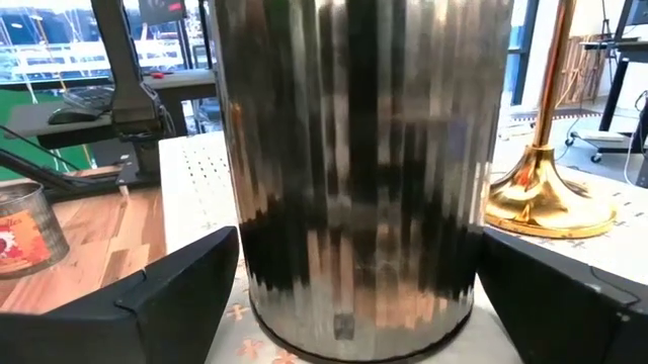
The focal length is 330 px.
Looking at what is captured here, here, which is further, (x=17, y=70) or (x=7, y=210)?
(x=17, y=70)

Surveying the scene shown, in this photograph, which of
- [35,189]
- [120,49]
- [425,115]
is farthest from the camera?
[120,49]

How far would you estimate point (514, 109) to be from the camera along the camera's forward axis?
481.6cm

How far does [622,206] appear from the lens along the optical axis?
15.5cm

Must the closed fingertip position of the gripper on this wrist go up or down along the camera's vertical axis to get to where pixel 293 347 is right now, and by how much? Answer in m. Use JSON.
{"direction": "down", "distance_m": 0.027}

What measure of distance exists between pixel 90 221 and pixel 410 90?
584 millimetres

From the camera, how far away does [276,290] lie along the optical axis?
84 millimetres

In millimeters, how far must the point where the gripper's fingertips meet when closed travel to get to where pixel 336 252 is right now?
36

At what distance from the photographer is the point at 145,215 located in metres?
0.506

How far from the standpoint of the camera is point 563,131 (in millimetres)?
3736

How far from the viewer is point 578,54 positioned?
465.7 cm

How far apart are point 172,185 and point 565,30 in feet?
0.716

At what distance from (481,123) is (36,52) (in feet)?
12.697

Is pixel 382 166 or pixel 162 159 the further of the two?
pixel 162 159

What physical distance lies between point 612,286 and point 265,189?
0.075 m

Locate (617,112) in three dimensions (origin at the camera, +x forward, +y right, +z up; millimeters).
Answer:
(3452, 3051, 739)

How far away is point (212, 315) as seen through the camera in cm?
8.6

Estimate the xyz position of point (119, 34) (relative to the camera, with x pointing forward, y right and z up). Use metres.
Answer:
(0.511, -0.332, 0.232)

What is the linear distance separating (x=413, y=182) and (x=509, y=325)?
53 millimetres

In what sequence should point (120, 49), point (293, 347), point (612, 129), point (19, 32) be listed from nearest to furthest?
point (293, 347)
point (120, 49)
point (19, 32)
point (612, 129)

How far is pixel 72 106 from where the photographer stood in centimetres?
99.0

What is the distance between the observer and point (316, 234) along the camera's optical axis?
74 mm

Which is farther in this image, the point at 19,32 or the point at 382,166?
the point at 19,32

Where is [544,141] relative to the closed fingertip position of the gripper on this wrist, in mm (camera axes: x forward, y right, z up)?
(40, 88, 37)

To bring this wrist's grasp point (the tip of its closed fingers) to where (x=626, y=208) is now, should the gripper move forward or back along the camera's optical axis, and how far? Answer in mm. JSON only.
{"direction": "forward", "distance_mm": 44}

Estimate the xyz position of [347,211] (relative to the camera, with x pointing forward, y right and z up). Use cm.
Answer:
(7.1, 0.4, -0.6)
